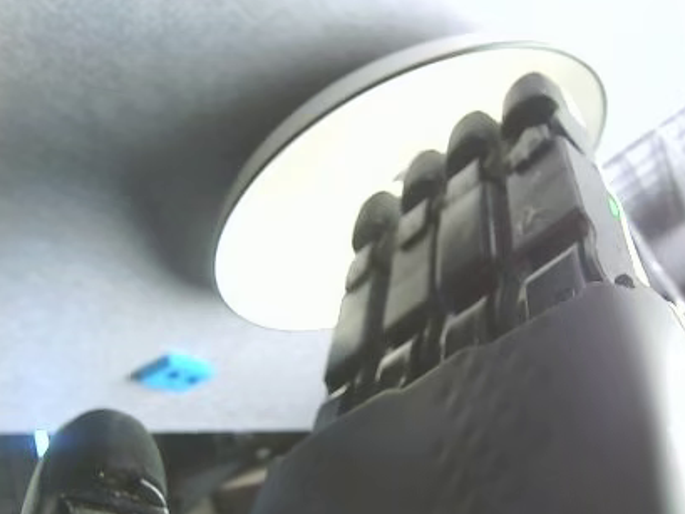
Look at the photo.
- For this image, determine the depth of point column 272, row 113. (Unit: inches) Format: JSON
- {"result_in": 8.3}
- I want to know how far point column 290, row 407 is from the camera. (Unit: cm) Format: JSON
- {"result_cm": 55.0}
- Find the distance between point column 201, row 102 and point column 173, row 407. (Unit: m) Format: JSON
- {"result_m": 0.280}
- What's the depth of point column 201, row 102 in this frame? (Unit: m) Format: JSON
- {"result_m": 0.193}
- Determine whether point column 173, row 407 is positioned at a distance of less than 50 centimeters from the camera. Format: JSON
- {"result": true}
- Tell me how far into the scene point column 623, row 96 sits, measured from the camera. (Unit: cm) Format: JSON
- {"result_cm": 30.2}
